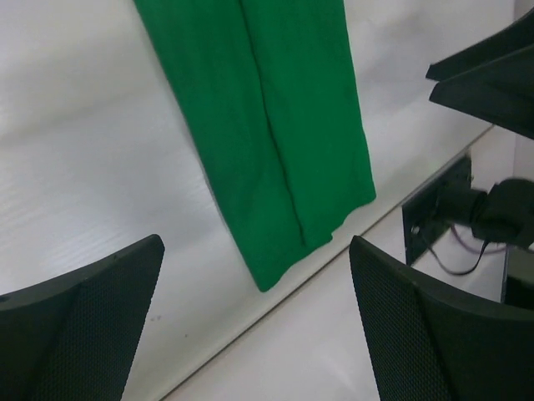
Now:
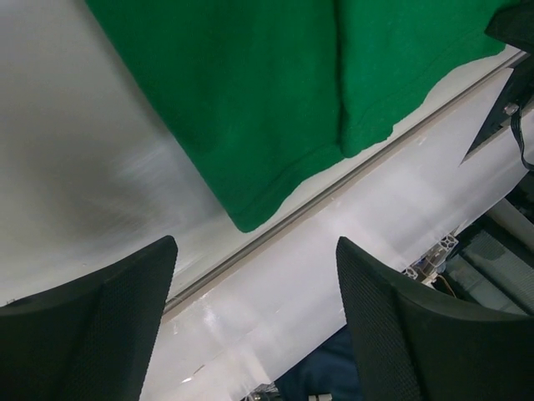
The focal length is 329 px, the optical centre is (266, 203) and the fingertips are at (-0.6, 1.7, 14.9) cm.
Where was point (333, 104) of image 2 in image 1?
[295, 224]
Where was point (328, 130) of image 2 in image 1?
[296, 237]
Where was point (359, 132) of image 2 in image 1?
[310, 236]
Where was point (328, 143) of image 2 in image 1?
[298, 244]
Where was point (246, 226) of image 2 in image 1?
[262, 287]
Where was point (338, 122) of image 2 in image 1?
[300, 231]
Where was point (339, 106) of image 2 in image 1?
[298, 224]
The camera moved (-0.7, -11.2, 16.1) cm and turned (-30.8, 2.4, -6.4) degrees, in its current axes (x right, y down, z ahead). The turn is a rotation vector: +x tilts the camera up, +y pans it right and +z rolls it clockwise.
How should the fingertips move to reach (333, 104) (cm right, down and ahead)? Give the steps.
Same point in image 1: (295, 224)
Lens distortion: small
With the camera's turn undone = (295, 224) rotated by (30.8, -2.4, 6.4) degrees = (292, 38)
Parallax in y = 38 - 104 = -66 px
Pixels from centre = 38 - 203 = -165 px
Depth = (focal length * move down - pixels from centre * move ahead) / parallax = (329 * (-11.2) - (-165) * 16.1) / (-66) = (-3684.8 - (-2656.5)) / (-66) = -1028.3 / (-66) = 15.6 cm
Right of the camera = (x - centre x) * depth / focal length = (333 - 266) * 15.6 / 329 = 3.2 cm
Down from the camera = (y - centre y) * depth / focal length = (104 - 203) * 15.6 / 329 = -4.7 cm
From the fingertips = (right, down, depth) - fingertips = (3.2, -4.7, 15.6) - (-0.6, 1.7, 14.9) = (3.8, -6.4, 0.7) cm
Is that point where the fingertips would close? no
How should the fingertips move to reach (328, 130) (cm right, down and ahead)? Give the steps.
Same point in image 1: (296, 237)
Lens distortion: small
With the camera's turn undone = (296, 237) rotated by (30.8, -2.4, 6.4) degrees = (290, 54)
Parallax in y = 54 - 130 = -76 px
Pixels from centre = 54 - 203 = -149 px
Depth = (focal length * move down - pixels from centre * move ahead) / parallax = (329 * (-11.2) - (-149) * 16.1) / (-76) = (-3684.8 - (-2398.9)) / (-76) = -1285.9 / (-76) = 16.9 cm
Right of the camera = (x - centre x) * depth / focal length = (328 - 266) * 16.9 / 329 = 3.2 cm
Down from the camera = (y - centre y) * depth / focal length = (130 - 203) * 16.9 / 329 = -3.7 cm
From the fingertips = (right, down, depth) - fingertips = (3.2, -3.7, 16.9) - (-0.6, 1.7, 14.9) = (3.8, -5.4, 2.0) cm
Is that point where the fingertips would close? no
